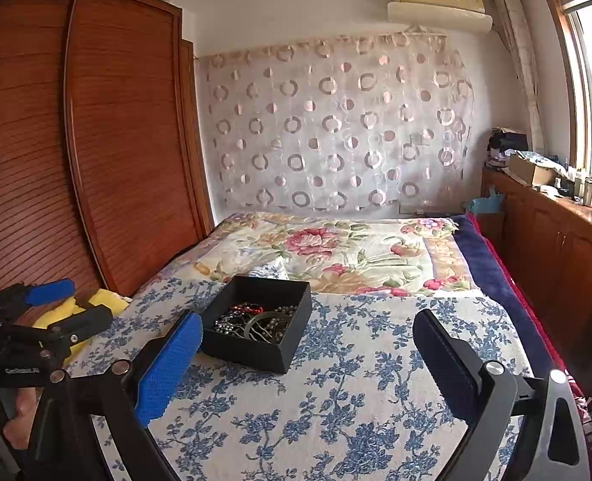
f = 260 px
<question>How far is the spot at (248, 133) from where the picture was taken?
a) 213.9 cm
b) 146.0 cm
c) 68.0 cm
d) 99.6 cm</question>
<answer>a) 213.9 cm</answer>
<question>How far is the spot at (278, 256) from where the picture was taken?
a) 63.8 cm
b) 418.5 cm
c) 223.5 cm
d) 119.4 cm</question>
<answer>d) 119.4 cm</answer>
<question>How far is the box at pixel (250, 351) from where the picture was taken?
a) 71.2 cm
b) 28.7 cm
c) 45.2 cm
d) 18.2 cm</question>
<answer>b) 28.7 cm</answer>
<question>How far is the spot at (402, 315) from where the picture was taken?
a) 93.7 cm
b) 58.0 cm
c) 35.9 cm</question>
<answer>c) 35.9 cm</answer>
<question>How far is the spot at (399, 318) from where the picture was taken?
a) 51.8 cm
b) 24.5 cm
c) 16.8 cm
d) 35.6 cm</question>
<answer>d) 35.6 cm</answer>
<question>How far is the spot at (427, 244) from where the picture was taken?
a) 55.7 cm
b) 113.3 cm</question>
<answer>b) 113.3 cm</answer>
